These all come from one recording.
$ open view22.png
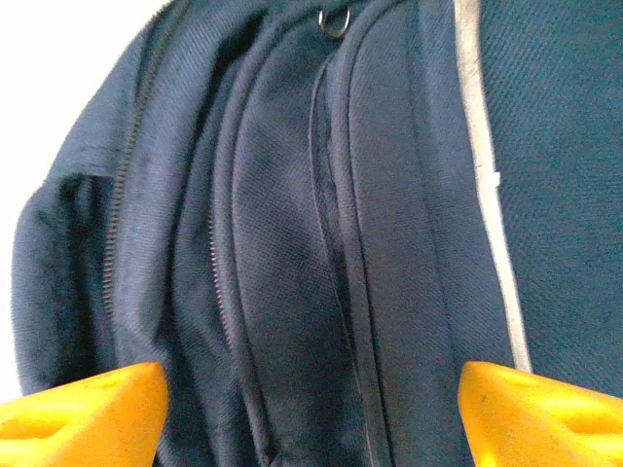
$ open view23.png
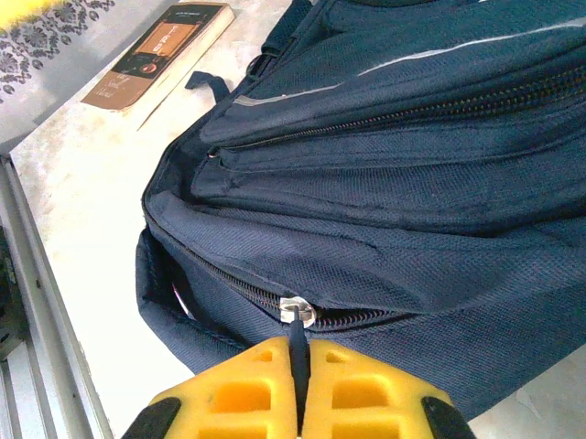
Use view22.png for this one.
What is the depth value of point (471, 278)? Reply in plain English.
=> About 0.109 metres from the camera.
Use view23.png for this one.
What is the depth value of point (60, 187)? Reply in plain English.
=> I'd estimate 0.447 metres.
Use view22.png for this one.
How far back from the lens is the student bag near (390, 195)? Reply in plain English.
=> Depth: 0.108 metres.
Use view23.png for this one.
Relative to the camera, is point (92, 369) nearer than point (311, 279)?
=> No
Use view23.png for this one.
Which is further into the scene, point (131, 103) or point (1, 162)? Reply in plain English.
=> Point (1, 162) is deeper.
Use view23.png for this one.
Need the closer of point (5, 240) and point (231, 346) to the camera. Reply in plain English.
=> Pretty sure it's point (231, 346).
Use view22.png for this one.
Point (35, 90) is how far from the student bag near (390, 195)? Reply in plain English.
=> Around 0.140 metres.
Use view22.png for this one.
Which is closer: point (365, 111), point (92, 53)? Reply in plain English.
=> Point (365, 111), by the look of it.
